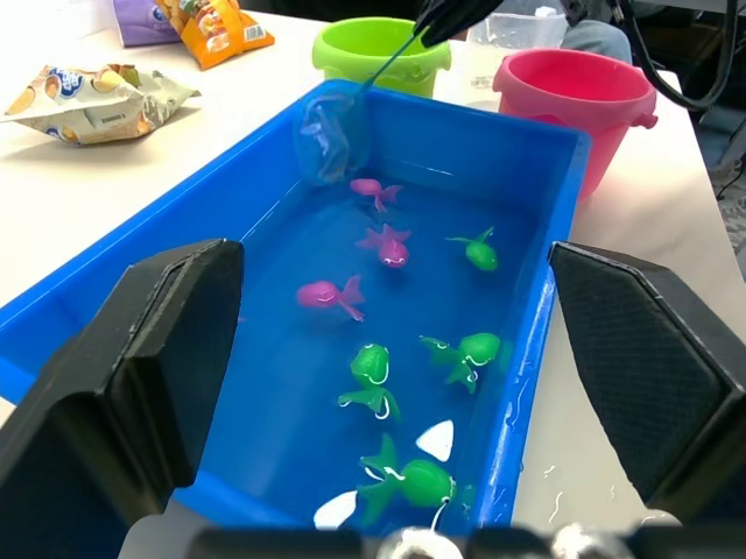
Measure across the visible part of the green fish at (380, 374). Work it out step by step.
True size ≈ 2.7 cm
Edge pixels: (369, 407), (387, 354)
Size in the image = sqrt((387 - 369)^2 + (407 - 354)^2) = 56 px
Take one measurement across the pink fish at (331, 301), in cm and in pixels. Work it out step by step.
True size ≈ 3.4 cm
Edge pixels: (305, 306), (363, 297)
Size in the image = sqrt((363 - 305)^2 + (306 - 297)^2) = 59 px
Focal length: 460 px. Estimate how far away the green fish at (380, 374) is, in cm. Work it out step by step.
Depth = focal length * true size / size in the image = 460 * 2.7 / 56 = 22.2 cm
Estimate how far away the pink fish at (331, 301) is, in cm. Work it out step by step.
Depth = focal length * true size / size in the image = 460 * 3.4 / 59 = 26.5 cm
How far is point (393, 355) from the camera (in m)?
0.240
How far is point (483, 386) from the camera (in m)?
0.218
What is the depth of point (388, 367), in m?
0.234
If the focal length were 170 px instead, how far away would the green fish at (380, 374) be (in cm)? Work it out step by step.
Depth = focal length * true size / size in the image = 170 * 2.7 / 56 = 8.2 cm
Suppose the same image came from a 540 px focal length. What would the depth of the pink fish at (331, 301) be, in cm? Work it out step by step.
Depth = focal length * true size / size in the image = 540 * 3.4 / 59 = 31.1 cm
